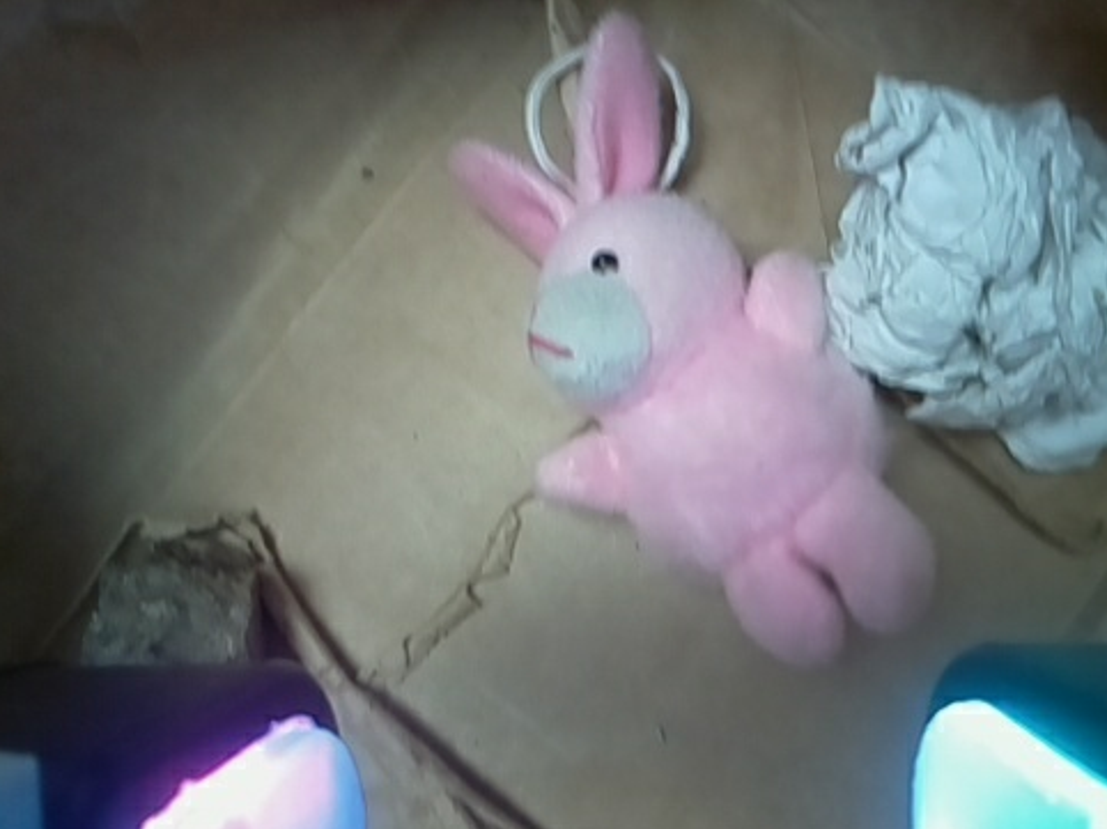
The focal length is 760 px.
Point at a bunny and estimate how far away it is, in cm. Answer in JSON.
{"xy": [733, 448], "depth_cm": 10.9}
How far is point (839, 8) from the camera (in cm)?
14.8
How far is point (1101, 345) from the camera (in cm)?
11.1
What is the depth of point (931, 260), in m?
0.107
